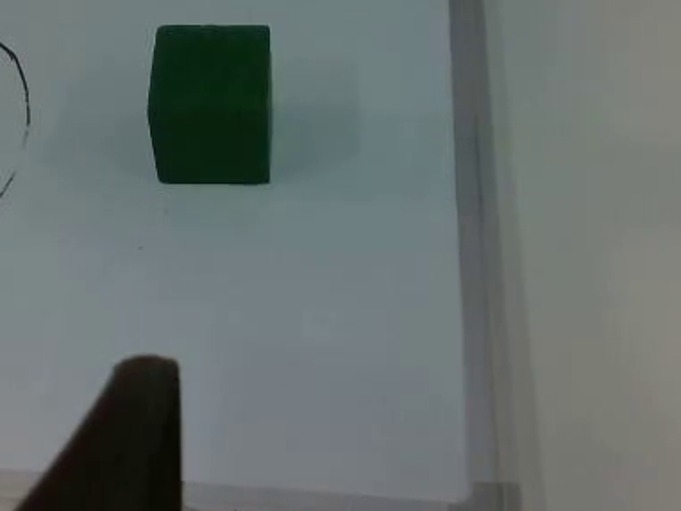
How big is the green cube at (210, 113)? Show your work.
True size ≈ 6.7 cm
Opposite edges: (210, 25), (210, 183)
Apparent size = 183 − 25 = 158 px
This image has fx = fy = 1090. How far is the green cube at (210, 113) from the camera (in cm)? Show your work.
Depth = focal length × true size / apparent size = 1090 × 6.7 / 158 = 46.2 cm
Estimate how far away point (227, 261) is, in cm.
44.3
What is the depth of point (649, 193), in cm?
45.3
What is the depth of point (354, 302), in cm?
42.7
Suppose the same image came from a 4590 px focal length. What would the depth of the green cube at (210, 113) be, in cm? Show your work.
Depth = focal length × true size / apparent size = 4590 × 6.7 / 158 = 194.6 cm
